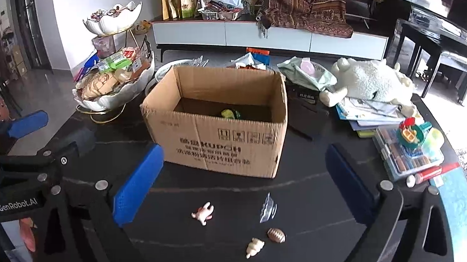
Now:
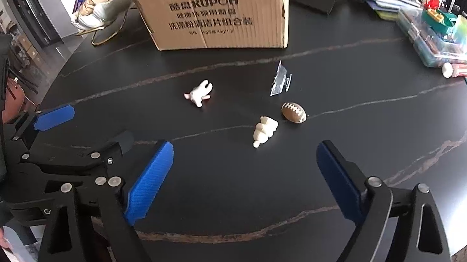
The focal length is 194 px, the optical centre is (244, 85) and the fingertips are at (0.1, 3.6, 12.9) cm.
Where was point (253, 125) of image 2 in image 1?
[246, 243]
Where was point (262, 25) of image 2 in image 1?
[257, 166]
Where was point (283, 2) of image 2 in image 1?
[277, 154]
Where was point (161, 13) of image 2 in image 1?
[171, 141]
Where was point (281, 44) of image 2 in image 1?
[270, 176]
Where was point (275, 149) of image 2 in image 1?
[262, 260]
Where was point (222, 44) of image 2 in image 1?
[221, 170]
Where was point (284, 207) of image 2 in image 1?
out of view
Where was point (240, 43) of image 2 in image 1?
[236, 172]
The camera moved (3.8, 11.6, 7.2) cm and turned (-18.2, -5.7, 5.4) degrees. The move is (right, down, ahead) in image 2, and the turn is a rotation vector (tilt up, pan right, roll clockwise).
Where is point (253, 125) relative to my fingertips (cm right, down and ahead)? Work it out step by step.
Match in image 1: (246, 243)
Lens distortion: too large to triangulate
Depth by eye ≈ 22.7 cm
Right of the camera = (x − centre x) × depth / focal length = (253 − 244) × 22.7 / 194 = 1.1 cm
Down from the camera = (y − centre y) × depth / focal length = (125 − 85) × 22.7 / 194 = 4.7 cm
Offset = (right, down, depth) − fingertips = (1.1, 4.7, 22.7) − (0.1, 3.6, 12.9) = (1.0, 1.1, 9.8) cm
If I closed now, would that point be between the fingertips? no
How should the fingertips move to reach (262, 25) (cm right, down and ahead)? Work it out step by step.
Match in image 1: (257, 166)
Lens distortion: too large to triangulate
Depth by eye ≈ 26.7 cm
Right of the camera ≈ 2.5 cm
Down from the camera ≈ -8.6 cm
Offset = (right, down, depth) − fingertips = (2.5, -8.6, 26.7) − (0.1, 3.6, 12.9) = (2.4, -12.2, 13.8) cm
If I closed now, would that point be between the fingertips? no
